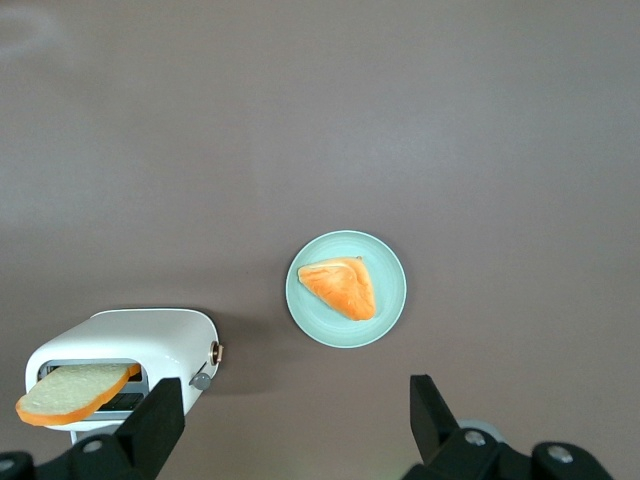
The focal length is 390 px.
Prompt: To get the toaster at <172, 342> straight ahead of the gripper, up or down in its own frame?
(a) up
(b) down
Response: (b) down

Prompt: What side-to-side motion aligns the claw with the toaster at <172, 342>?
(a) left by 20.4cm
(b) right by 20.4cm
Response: (a) left by 20.4cm

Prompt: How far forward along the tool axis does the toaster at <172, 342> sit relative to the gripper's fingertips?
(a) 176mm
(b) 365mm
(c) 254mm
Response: (b) 365mm

